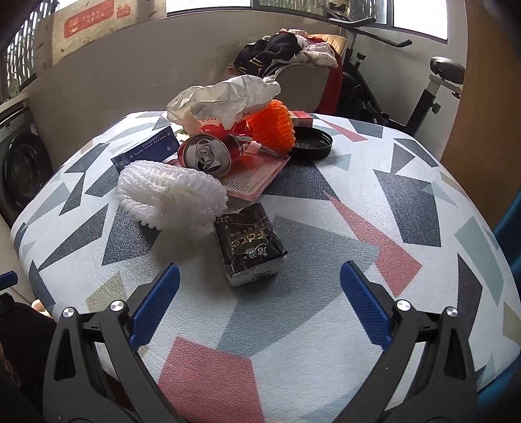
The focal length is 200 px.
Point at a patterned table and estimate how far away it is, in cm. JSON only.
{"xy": [407, 202], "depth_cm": 21.3}
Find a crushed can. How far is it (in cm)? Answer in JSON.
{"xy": [205, 156], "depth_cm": 19.6}
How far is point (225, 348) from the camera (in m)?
0.11
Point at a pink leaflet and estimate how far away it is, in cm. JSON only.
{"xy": [254, 177], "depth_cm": 22.4}
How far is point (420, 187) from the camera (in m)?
0.24
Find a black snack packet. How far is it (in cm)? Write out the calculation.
Position in the image: (249, 249)
Opposite edges: (221, 254), (276, 235)
Size in pixels = sqrt((276 - 221)**2 + (254 - 235)**2) = 58 px
Actual size ~ 4.5 cm
Distance from the camera = focal length * actual size / size in pixels = 200 * 4.5 / 58 = 15.5 cm
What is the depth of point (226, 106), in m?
0.14
